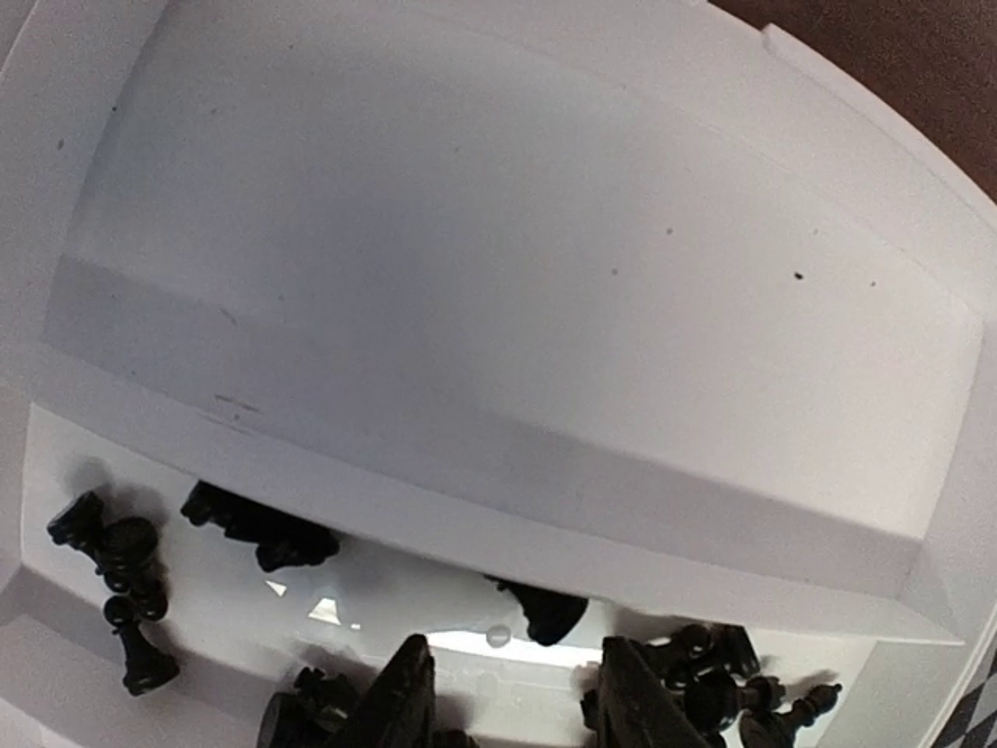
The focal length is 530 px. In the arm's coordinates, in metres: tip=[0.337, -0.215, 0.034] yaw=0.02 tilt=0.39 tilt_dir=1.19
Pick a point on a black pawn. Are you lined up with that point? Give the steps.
Black pawn: pixel (552, 614)
Where the gripper would land: (503, 615)
Gap right in the picture ≈ 0.009 m
Gap up in the picture ≈ 0.005 m
Picture right, in the arm's axes = (cos(yaw), sin(yaw)) = (cos(0.02), sin(0.02)) = (1.000, 0.020)
Picture up, in the arm's axes = (-sin(yaw), cos(yaw)) = (-0.020, 1.000)
Move = gap right × picture right + gap up × picture up = 0.009 × (1.000, 0.020) + 0.005 × (-0.020, 1.000) = (0.009, 0.005) m
Goal = tip + move = (0.337, -0.215) + (0.009, 0.005) = (0.346, -0.210) m
Length of the move = √(0.009² + 0.005²) = 0.010 m
Lined up (within 0.02 m)? 0.010 < 0.02, so yes
